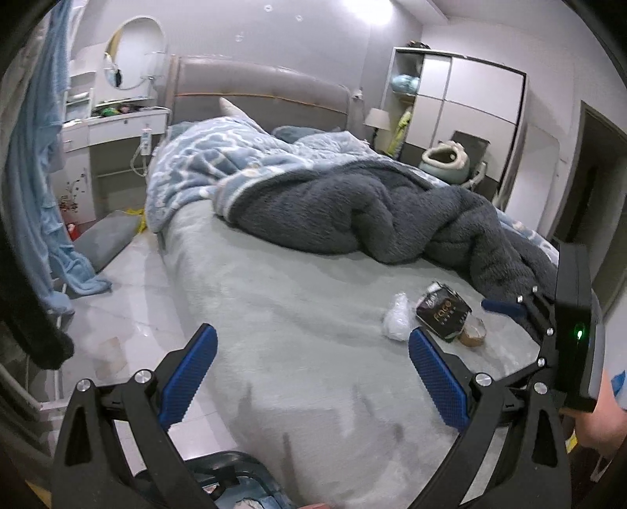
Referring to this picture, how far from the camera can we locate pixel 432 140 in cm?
194.1

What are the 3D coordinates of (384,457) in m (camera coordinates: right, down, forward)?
(0.064, 0.173, 0.149)

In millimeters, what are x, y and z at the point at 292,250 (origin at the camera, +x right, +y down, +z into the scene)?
(-31, -15, 398)

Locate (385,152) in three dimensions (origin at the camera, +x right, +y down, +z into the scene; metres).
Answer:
(0.822, -1.175, 2.386)

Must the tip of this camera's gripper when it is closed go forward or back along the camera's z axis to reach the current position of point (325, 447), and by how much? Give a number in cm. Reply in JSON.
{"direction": "forward", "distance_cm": 3.5}

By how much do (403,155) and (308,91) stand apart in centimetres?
124.4

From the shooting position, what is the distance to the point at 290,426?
0.187 m

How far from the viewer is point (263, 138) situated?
0.831m

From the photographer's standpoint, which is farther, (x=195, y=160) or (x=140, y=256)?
(x=140, y=256)

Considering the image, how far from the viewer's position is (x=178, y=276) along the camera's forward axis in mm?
457

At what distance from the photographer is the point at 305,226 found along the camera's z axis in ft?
1.226

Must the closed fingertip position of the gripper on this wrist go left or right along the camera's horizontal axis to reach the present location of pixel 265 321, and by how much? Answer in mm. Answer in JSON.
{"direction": "left", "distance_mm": 53}

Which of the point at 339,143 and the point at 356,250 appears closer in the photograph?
the point at 356,250

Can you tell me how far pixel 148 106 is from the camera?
3.298 ft

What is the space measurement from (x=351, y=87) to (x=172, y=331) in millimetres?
2384

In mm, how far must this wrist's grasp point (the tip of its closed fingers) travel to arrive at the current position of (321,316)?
158

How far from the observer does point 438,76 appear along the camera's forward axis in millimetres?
1625

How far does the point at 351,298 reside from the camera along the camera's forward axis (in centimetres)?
32.0

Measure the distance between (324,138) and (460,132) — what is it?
131.9 centimetres

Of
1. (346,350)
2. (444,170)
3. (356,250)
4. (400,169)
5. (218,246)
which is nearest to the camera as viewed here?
(346,350)

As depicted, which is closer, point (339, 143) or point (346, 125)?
point (339, 143)

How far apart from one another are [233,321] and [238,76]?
1625mm

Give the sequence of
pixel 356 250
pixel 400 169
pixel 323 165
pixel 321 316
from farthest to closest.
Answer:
pixel 400 169 > pixel 323 165 > pixel 356 250 > pixel 321 316

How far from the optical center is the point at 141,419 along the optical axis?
0.148 feet

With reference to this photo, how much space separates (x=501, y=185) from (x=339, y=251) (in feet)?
6.736

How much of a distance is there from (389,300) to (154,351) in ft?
2.301

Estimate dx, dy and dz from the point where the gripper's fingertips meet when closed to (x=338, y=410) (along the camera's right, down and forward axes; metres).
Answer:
(0.025, 0.105, 0.061)
